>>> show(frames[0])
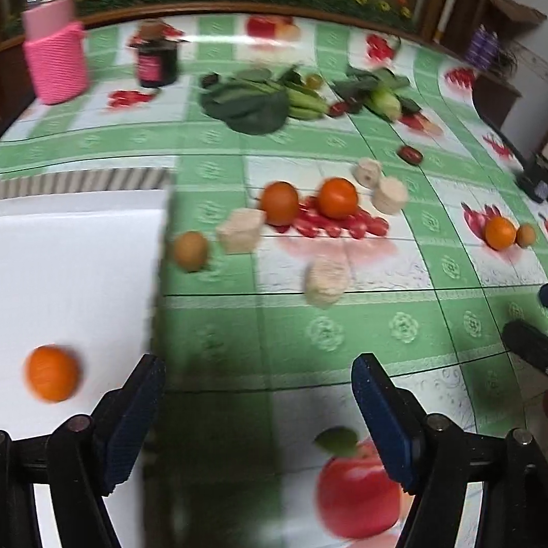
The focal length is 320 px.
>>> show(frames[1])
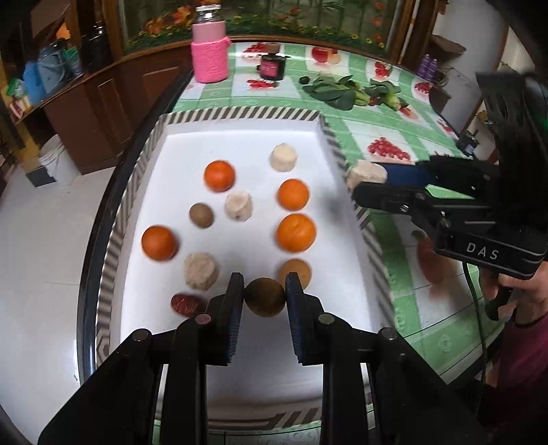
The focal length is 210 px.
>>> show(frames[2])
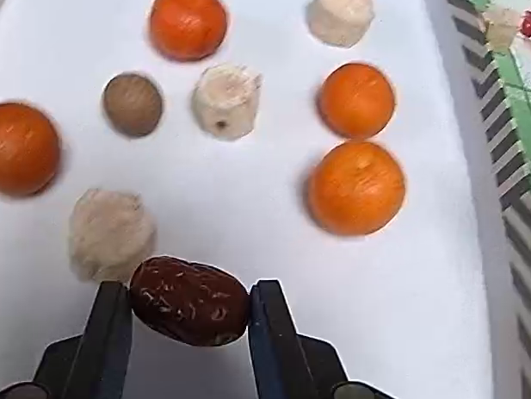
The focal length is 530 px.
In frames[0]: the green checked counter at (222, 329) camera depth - 18.1 centimetres
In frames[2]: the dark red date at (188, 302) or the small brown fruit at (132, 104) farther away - the small brown fruit
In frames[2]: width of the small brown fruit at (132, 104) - 2.1 centimetres
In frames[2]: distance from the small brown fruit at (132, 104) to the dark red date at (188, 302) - 9.0 centimetres
